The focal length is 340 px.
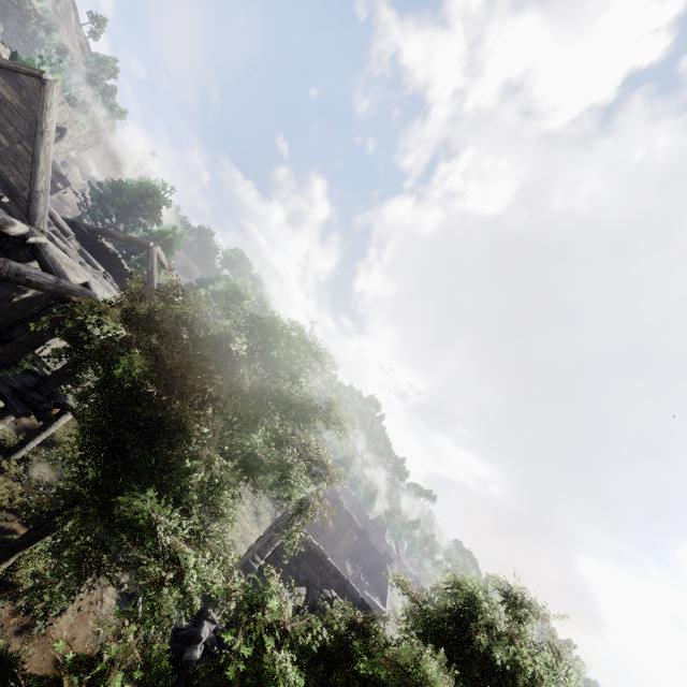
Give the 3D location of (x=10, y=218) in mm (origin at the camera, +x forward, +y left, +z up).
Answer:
(8547, 8293, 3112)

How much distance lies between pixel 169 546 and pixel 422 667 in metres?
4.25

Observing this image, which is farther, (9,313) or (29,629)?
(9,313)

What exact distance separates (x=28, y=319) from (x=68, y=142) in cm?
3718

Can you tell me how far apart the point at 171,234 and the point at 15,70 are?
19267mm

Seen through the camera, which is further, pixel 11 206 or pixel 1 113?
pixel 1 113

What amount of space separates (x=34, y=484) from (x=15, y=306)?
571 centimetres

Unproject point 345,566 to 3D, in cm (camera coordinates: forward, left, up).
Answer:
(4284, -20, -2778)

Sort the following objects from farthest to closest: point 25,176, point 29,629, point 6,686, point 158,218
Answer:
point 158,218 > point 25,176 > point 29,629 > point 6,686

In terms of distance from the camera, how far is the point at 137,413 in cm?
661

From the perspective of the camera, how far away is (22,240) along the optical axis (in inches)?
356

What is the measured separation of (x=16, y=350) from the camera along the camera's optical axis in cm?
825

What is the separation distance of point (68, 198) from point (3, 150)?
2213 inches

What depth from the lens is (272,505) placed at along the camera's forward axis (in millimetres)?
38219

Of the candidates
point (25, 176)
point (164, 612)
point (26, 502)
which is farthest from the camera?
point (26, 502)

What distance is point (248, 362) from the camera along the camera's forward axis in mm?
8164

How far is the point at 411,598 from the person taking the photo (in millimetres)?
7309

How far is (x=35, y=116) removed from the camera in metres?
10.1

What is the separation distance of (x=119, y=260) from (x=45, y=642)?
19.4 m

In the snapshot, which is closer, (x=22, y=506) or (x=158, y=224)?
(x=22, y=506)

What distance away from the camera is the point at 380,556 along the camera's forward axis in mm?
52625

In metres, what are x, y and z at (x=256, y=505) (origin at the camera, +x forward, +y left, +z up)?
(31.14, 7.93, -14.65)

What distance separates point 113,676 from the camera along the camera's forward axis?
7.37 feet
